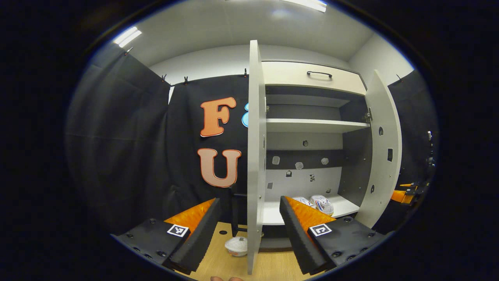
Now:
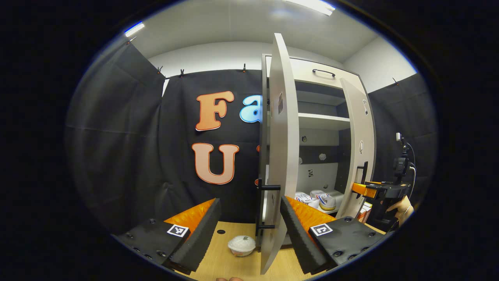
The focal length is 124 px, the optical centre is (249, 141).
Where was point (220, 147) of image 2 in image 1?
[224, 152]
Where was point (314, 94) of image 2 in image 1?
[312, 97]
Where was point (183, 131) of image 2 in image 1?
[189, 137]
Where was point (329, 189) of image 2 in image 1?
[332, 193]
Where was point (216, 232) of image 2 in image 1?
[218, 232]
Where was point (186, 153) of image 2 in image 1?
[192, 158]
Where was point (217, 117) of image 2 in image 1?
[220, 123]
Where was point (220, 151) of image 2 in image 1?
[223, 156]
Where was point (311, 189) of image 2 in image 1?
[312, 193]
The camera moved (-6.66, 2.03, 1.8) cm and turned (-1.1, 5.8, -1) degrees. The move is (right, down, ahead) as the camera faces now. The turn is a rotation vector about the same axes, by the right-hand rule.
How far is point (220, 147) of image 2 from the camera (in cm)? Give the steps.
In image 1: (224, 152)
Lens distortion: small
With the camera's turn undone = (224, 152) rotated by (1.1, -5.8, 1) degrees = (210, 149)
Disparity in x = 210 − 220 = -10 px
Pixels from centre = 210 − 249 = -39 px
Depth = (focal length × move right − pixels from centre × move ahead) / disparity = (124 × (-6.66) − (-39) × 1.8) / (-10) = (-825.84 − (-70.2)) / (-10) = -755.64 / (-10) = 75.6 cm
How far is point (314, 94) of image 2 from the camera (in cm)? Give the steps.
In image 1: (312, 97)
Lens distortion: too large to triangulate
Depth ≈ 54.6 cm
